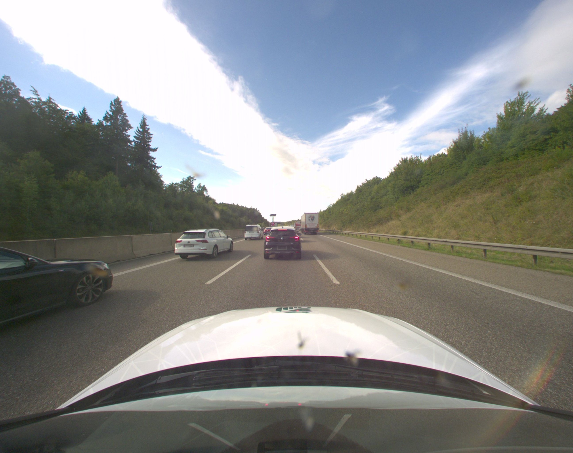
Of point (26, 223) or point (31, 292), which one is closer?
point (31, 292)

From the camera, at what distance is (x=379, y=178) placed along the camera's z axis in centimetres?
6215

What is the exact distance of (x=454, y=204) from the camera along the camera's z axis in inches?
847

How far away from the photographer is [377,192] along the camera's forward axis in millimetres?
53311

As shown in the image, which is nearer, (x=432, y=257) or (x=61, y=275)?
(x=61, y=275)

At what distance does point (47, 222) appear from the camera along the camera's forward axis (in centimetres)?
2747

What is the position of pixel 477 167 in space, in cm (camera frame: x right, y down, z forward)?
(2225, -670, 2547)

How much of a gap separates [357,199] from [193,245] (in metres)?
67.1

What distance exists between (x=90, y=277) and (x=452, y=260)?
11833 mm

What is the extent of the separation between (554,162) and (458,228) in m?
9.03

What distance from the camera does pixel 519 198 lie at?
14.9 metres

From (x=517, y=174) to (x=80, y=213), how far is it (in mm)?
50467

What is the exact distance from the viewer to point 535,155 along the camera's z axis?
20.4m

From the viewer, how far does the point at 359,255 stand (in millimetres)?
11045

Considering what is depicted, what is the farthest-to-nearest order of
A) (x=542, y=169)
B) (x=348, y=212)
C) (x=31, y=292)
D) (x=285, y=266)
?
(x=348, y=212), (x=542, y=169), (x=285, y=266), (x=31, y=292)

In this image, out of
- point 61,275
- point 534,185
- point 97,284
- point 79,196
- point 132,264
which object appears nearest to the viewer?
point 61,275

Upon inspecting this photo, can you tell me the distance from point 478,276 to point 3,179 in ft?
141

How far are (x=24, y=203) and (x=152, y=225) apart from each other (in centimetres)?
1910

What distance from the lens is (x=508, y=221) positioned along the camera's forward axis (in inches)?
536

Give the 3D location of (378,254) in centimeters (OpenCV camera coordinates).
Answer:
(460, 153, 1125)

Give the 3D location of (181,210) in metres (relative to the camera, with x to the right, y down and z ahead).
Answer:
(-36.54, -4.98, 71.84)

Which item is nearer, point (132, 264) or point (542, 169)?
point (132, 264)

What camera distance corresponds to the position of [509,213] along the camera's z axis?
47.5ft
